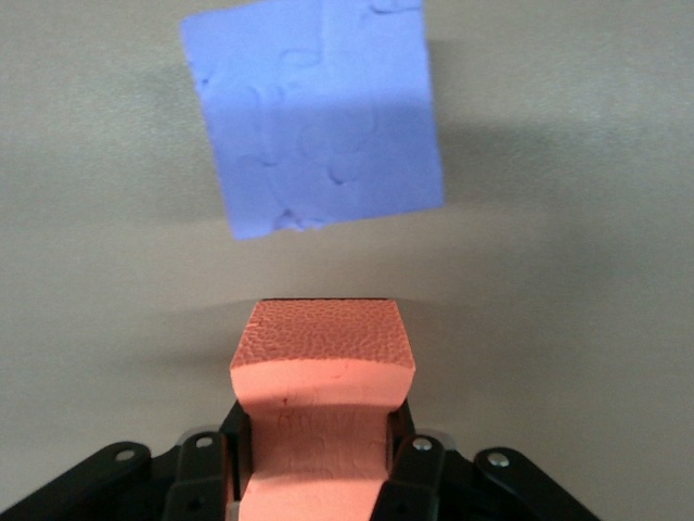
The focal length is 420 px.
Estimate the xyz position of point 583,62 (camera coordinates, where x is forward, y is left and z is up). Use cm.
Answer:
(16.5, -9.3, 8.0)

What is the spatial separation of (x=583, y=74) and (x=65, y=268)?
0.757 ft

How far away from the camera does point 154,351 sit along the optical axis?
0.193m

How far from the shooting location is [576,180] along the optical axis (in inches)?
7.01

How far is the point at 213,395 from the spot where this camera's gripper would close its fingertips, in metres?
0.066

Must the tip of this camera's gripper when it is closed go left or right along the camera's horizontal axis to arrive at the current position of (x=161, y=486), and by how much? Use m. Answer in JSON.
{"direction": "left", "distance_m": 0.037}

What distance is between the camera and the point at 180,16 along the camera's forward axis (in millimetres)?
156

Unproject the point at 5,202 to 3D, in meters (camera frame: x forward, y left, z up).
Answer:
(0.172, 0.142, 0.026)

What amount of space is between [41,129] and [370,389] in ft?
0.530

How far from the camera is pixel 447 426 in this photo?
0.210m

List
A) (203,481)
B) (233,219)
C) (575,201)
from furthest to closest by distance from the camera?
(575,201)
(233,219)
(203,481)

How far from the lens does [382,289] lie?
18.9 cm

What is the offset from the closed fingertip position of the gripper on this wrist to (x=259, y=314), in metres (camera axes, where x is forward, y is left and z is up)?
(0.001, 0.025, 0.043)

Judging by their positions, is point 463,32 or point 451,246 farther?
point 451,246

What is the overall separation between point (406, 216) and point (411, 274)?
0.085ft

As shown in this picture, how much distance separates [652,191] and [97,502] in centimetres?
22.4

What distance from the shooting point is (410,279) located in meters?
0.188

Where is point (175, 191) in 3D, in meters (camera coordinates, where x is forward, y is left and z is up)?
(0.173, 0.073, 0.030)

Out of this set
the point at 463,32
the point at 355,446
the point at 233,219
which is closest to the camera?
the point at 233,219

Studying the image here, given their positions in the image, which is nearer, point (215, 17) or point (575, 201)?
point (215, 17)

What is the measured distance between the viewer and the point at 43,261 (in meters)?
0.179

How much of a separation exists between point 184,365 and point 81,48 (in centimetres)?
13.6

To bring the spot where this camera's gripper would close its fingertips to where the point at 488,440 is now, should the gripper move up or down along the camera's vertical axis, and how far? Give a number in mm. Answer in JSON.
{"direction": "down", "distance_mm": 27}

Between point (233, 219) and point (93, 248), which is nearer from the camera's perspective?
point (233, 219)

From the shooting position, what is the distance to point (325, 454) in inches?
5.48

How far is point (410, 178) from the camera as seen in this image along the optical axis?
11.8cm

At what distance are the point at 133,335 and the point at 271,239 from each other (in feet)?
0.258
